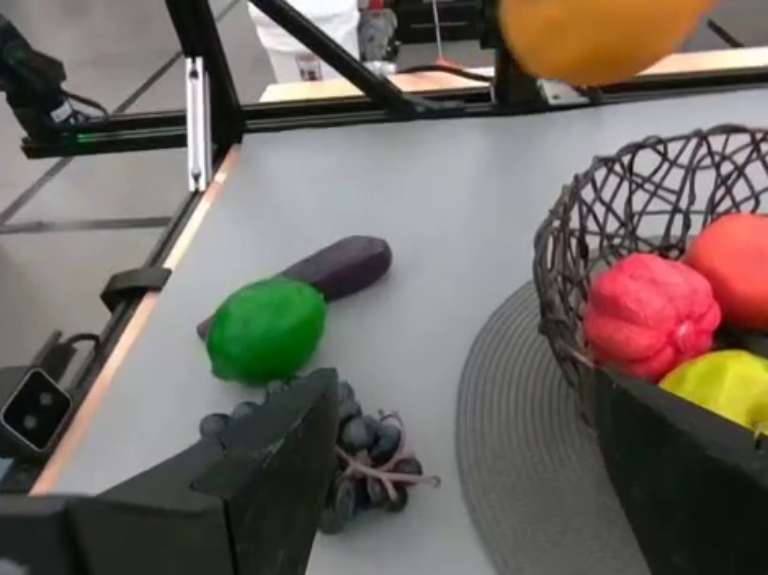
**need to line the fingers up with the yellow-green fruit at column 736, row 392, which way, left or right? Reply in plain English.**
Pretty sure it's right.

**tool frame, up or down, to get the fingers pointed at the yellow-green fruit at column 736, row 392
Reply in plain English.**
The gripper should go down.

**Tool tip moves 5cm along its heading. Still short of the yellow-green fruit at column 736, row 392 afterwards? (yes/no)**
Yes

